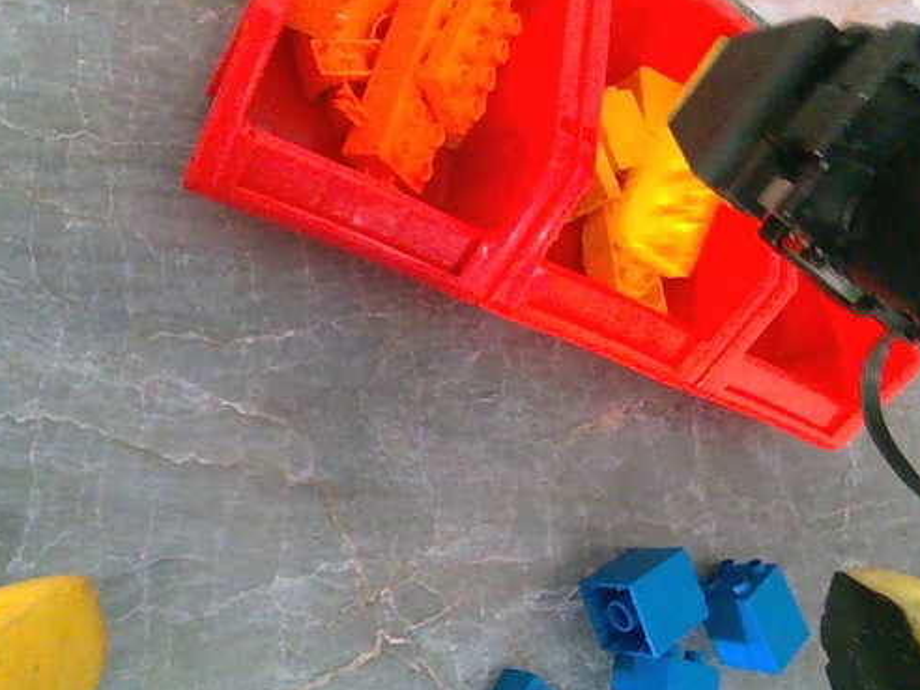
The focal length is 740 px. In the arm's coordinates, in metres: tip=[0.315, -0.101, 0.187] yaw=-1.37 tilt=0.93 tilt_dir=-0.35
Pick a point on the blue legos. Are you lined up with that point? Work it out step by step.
Blue legos: at (664, 638)
Where the gripper would land, going straight down: (149, 585)
Error right in the picture ≈ 0.197 m
Error up in the picture ≈ -0.025 m
Picture right, in the arm's axes = (cos(yaw), sin(yaw)) = (cos(-1.37), sin(-1.37)) = (0.199, -0.980)
Picture up, in the arm's axes = (-sin(yaw), cos(yaw)) = (0.980, 0.199)
Move = error right · picture right + error up · picture up = 0.197 · (0.199, -0.980) + (-0.025) · (0.980, 0.199) = (0.015, -0.198) m
New position = tip + move = (0.315, -0.101) + (0.015, -0.198) = (0.330, -0.299) m
Distance to move = √(0.015² + (-0.198)²) = 0.199 m
Lined up (within 0.02 m)? 0.199 ≥ 0.02, so no
